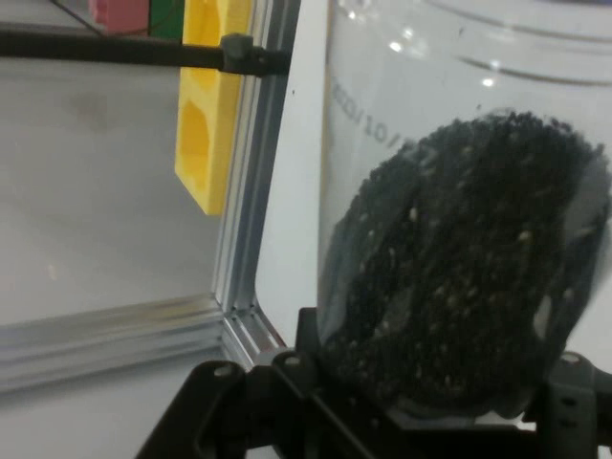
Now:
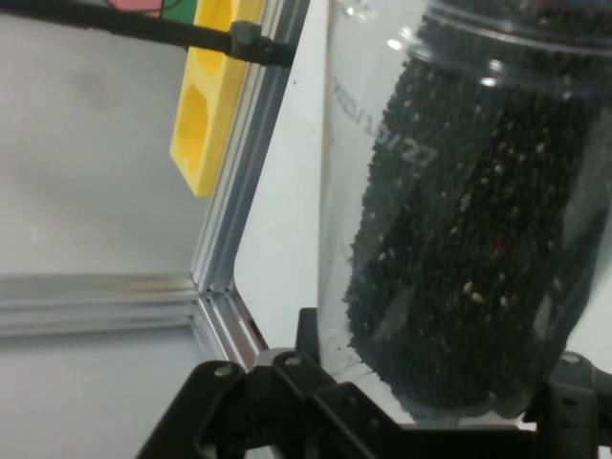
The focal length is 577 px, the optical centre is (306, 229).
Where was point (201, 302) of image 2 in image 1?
[227, 322]
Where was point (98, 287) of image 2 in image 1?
[121, 320]
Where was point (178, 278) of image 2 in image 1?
[201, 300]
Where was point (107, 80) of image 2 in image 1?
[105, 104]
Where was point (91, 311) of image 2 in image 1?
[117, 345]
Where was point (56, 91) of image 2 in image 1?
[55, 121]
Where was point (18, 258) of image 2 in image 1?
[38, 299]
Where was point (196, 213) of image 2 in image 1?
[210, 229]
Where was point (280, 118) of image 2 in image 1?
[283, 129]
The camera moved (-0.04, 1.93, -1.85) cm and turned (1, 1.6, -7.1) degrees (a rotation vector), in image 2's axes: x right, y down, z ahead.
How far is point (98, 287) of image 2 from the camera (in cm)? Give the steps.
Match in image 1: (121, 320)
Lens distortion: small
Without the rotation = (121, 320) rotated by (-1, -1.6, 7.1) degrees = (92, 306)
Parallax in y = 306 - 287 = 19 px
Pixels from centre = 306 - 229 = 77 px
Depth = (focal length · move down - pixels from centre · move ahead) / parallax = (577 · 1.93 - 77 · (-1.85)) / 19 = (1113.61 - (-142.45)) / 19 = 1256.06 / 19 = 66.1 cm
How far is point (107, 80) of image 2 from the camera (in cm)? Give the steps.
Match in image 1: (105, 104)
Lens distortion: small
Without the rotation = (105, 104) rotated by (-1, -1.6, 7.1) degrees = (104, 88)
Parallax in y = 88 - 80 = 8 px, too small to triangulate
Depth ≈ 115.1 cm
